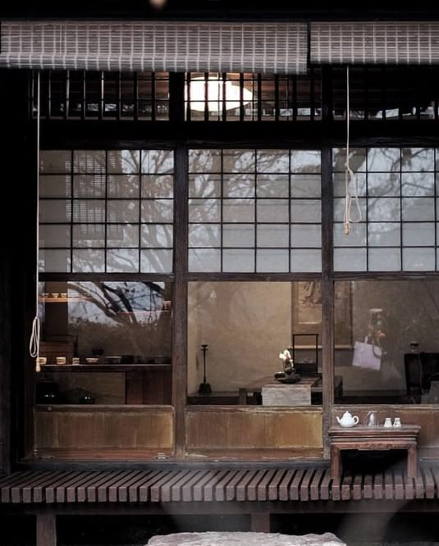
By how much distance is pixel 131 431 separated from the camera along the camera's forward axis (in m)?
9.16

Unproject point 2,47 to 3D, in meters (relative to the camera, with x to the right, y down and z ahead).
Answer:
(-1.60, -1.67, 7.47)

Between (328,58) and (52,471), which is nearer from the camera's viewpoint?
(328,58)

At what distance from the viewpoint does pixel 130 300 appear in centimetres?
959

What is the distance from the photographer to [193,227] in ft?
30.6

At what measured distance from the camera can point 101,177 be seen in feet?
30.8

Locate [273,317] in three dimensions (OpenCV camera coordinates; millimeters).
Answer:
(565, 467, 10553)

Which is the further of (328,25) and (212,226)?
(212,226)

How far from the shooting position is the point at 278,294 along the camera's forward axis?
983cm

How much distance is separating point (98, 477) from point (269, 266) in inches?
96.7

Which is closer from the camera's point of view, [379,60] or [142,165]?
[379,60]

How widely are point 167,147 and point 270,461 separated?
3.01 meters

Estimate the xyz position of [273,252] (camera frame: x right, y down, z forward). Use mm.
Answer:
(497, -184, 9303)

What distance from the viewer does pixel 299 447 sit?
30.0 feet

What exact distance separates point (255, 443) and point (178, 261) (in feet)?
5.89

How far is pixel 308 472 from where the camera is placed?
28.6 ft

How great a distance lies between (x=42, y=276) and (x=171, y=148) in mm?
1676

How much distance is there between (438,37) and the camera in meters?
7.48

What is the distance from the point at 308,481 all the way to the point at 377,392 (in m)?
1.48

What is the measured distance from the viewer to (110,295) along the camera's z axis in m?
9.59

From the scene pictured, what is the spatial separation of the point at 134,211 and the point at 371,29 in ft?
9.57
